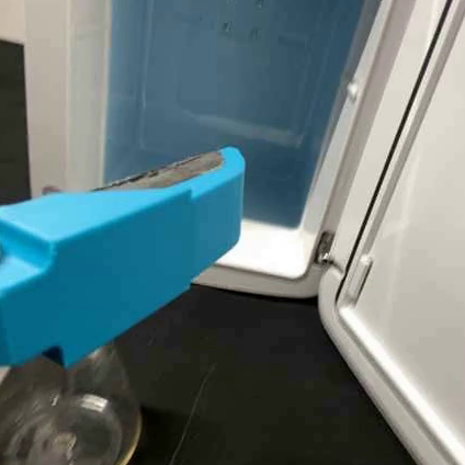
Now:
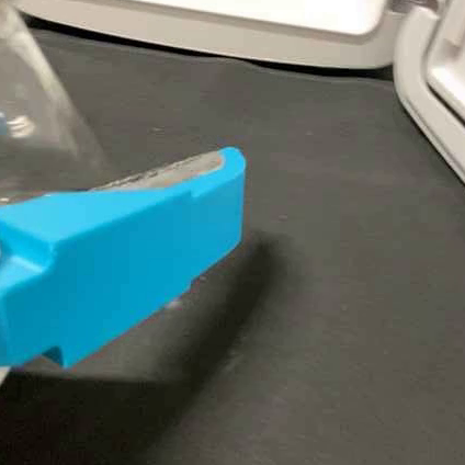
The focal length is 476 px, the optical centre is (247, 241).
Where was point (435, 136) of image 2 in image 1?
[346, 353]
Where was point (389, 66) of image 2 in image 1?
[315, 297]
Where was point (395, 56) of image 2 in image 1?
[318, 294]
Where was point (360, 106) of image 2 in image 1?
[295, 326]
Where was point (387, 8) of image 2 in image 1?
[311, 263]
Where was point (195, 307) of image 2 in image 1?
out of view
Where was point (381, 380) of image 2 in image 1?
out of view
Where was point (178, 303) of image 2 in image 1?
out of view
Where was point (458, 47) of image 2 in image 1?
[355, 298]
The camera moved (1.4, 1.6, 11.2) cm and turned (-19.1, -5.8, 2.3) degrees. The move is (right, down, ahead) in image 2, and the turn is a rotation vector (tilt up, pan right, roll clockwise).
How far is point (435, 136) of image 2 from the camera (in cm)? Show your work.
Match in image 1: (346, 353)
Lens distortion: small
Without the rotation = (346, 353) rotated by (19.1, 5.8, -2.3) degrees = (397, 188)
Disparity in y = 188 - 136 = 52 px
Pixels from centre = 188 - 241 = -53 px
Depth = (focal length * move down - pixels from centre * move ahead) / disparity = (476 * 1.6 - (-53) * 11.2) / 52 = (761.6 - (-593.6)) / 52 = 1355.2 / 52 = 26.1 cm
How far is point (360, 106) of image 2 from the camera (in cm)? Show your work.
Match in image 1: (295, 326)
Lens distortion: small
Without the rotation = (295, 326) rotated by (19.1, 5.8, -2.3) degrees = (345, 163)
Disparity in y = 163 - 106 = 57 px
Pixels from centre = 163 - 241 = -78 px
Depth = (focal length * move down - pixels from centre * move ahead) / disparity = (476 * 1.6 - (-78) * 11.2) / 57 = (761.6 - (-873.6)) / 57 = 1635.2 / 57 = 28.7 cm
